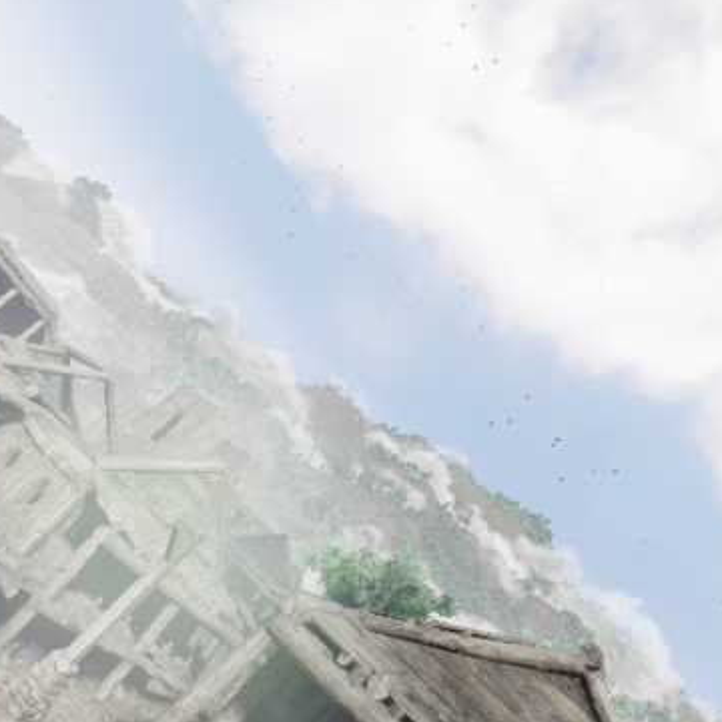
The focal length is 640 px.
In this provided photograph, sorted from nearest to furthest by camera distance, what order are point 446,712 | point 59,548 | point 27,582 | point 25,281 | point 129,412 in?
1. point 446,712
2. point 27,582
3. point 59,548
4. point 25,281
5. point 129,412

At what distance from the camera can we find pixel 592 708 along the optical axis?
40.1 ft

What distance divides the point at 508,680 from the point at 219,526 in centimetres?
1416

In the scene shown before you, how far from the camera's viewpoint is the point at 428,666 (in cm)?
1328

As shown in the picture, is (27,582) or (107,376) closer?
(27,582)

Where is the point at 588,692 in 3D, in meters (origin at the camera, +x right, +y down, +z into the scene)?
(4.27, 6.32, 12.29)

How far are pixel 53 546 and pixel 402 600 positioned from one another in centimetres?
2174

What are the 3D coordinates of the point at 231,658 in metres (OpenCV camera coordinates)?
(-2.43, 5.55, 11.67)

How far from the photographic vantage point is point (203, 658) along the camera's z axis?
26.2 meters

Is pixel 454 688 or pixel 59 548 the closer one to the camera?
pixel 454 688

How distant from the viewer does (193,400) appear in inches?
1661

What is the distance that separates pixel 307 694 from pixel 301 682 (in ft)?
7.41

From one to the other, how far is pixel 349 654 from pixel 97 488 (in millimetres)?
10461

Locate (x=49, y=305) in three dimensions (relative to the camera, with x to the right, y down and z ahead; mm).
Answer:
(-17322, -2966, 34621)

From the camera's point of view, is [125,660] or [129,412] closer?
[125,660]

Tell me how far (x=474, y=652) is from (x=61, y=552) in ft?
42.5

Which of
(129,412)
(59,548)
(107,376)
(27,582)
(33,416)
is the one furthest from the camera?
(129,412)

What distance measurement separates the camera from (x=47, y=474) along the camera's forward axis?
1938 cm

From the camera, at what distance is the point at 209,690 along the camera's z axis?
37.5ft

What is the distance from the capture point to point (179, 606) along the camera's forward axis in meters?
20.9

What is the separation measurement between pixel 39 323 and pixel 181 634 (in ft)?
64.4

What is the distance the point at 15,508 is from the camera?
18754 mm

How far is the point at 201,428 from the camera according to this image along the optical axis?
1557 inches
